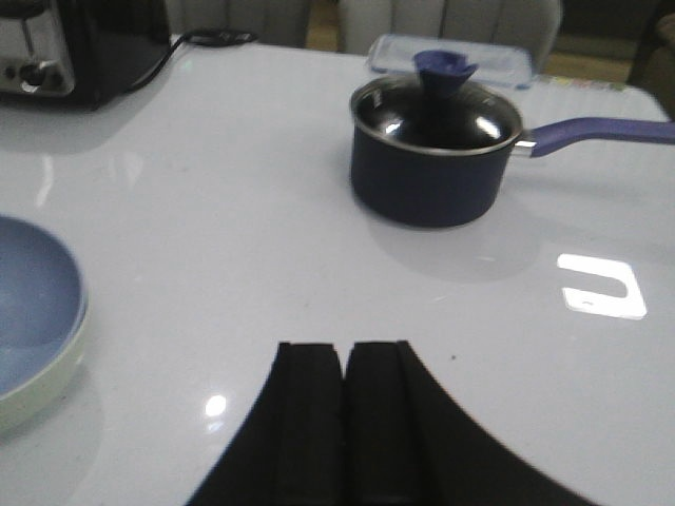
Based on this photo, what's the distance between the spot at pixel x=394, y=104 and the spot at pixel x=538, y=356 in m? Roughly is fine. Digits only.
0.27
How far from the spot at pixel x=280, y=425 is the spot at pixel x=218, y=337 in m? Roughly is fine. Digits only.
0.33
What's the distance to the spot at pixel x=218, y=337 from the camera position in m? Roughly is fine. Digits only.
0.40
